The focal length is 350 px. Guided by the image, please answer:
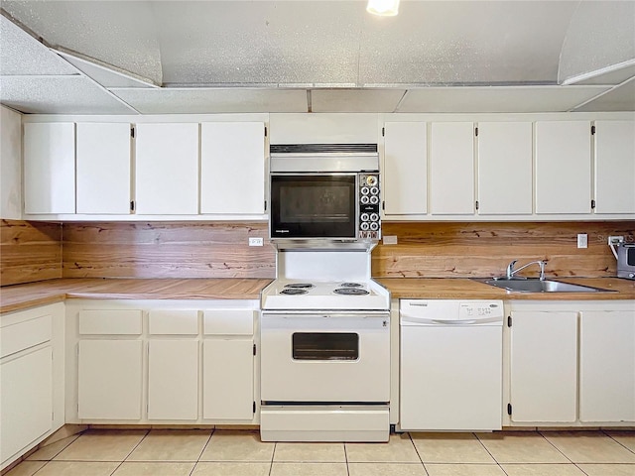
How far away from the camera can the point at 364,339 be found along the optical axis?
2006 mm

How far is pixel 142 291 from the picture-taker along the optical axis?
214cm

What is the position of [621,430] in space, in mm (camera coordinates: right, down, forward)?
(1830, 1161, 2133)

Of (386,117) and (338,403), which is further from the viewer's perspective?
(386,117)

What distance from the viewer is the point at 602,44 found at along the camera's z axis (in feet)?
5.90

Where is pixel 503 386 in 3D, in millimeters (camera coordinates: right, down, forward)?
(1062, 847, 2023)

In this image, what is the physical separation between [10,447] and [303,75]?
7.76 feet

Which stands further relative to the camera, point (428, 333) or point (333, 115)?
point (333, 115)

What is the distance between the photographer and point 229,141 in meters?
2.37

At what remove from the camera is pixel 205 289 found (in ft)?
7.27

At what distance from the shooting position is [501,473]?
176 centimetres

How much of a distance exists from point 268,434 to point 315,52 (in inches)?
83.5

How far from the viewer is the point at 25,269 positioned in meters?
2.47

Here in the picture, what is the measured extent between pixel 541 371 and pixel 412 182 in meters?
1.34

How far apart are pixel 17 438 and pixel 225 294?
119 centimetres

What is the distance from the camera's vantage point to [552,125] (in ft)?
7.66

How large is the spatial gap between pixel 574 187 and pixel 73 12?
2.98 metres

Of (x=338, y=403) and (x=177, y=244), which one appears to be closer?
(x=338, y=403)

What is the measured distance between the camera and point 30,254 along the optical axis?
8.22 feet

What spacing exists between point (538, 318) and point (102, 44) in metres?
2.72

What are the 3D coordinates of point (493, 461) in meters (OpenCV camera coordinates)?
(0.92, 1.17, 1.86)
